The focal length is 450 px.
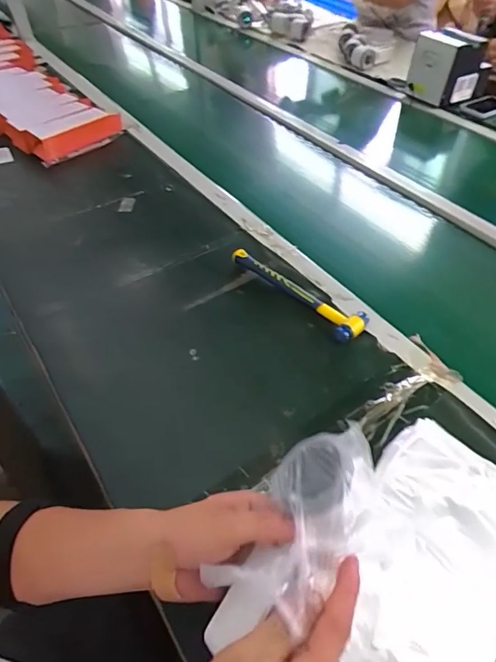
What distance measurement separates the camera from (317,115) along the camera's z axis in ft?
5.610

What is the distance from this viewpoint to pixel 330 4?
209.0 centimetres

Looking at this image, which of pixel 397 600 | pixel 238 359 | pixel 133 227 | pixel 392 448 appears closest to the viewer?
pixel 397 600

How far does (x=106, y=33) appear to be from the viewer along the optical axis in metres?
1.703

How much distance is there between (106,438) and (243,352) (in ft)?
0.692

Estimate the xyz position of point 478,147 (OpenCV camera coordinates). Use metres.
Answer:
(0.923, -0.737, 1.788)

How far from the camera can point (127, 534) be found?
1.147 ft

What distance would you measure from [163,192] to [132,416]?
1.681 feet

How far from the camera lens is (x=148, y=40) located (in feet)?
4.985

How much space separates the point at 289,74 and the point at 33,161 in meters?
1.120

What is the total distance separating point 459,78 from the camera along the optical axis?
111.8cm

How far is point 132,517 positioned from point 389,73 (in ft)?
4.736

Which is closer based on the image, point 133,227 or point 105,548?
point 105,548

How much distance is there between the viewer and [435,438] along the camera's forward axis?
1.486 feet

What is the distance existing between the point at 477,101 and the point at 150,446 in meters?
1.242

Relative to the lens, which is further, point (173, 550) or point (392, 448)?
point (392, 448)

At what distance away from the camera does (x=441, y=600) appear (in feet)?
1.214

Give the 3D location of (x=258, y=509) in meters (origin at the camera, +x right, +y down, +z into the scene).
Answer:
(0.008, 0.132, 0.329)

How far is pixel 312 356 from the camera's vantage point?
60.8 centimetres

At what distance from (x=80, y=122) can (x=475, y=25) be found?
114.1 centimetres

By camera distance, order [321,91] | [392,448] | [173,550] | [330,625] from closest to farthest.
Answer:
[330,625], [173,550], [392,448], [321,91]

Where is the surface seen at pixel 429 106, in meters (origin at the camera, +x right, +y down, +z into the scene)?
(0.472, -0.584, 1.164)

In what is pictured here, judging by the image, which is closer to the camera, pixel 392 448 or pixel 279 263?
pixel 392 448
